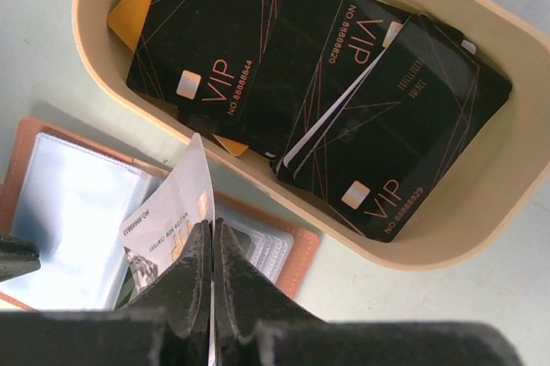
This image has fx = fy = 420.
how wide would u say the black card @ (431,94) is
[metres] Approximately 0.052 m
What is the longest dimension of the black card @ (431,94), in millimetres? Approximately 84 mm
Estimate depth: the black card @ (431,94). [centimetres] Approximately 17.7 cm
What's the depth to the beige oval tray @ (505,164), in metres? Approximately 0.172 m
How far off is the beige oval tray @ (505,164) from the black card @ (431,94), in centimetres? Approximately 4.2 cm
